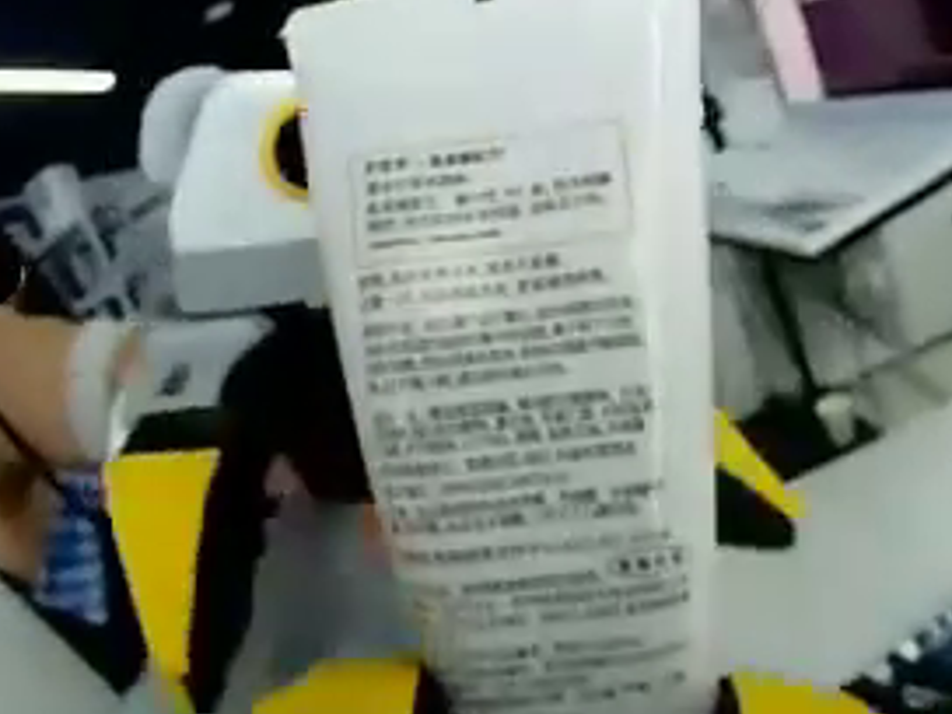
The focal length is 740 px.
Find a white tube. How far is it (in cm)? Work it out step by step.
Pixel: (505, 145)
Opposite edges: (374, 495), (713, 472)
Size in the image = sqrt((713 - 374)**2 + (495 - 472)**2) = 340 px
Physical size ~ 4.3 cm
Distance = focal length * physical size / size in the image = 740 * 4.3 / 340 = 9.4 cm
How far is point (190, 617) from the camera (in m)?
0.098
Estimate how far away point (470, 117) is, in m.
0.087
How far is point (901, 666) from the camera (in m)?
0.279
